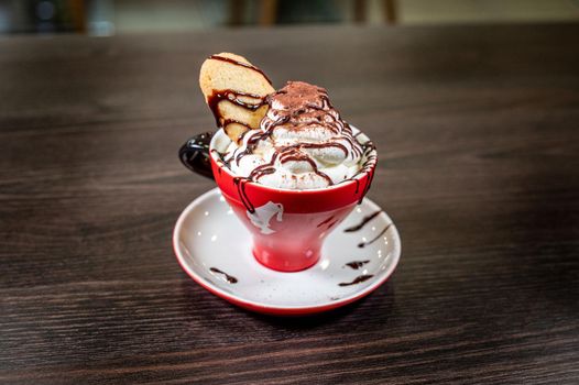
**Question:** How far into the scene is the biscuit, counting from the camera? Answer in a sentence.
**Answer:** The range from the camera to the biscuit is 64.3 cm.

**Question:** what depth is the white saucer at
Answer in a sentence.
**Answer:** From the lens, the white saucer is about 64.8 cm away.

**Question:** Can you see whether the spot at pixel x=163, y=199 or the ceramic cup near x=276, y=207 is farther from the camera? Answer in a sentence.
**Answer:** Of the spot at pixel x=163, y=199 and the ceramic cup near x=276, y=207, the more distant from the viewpoint is the spot at pixel x=163, y=199.

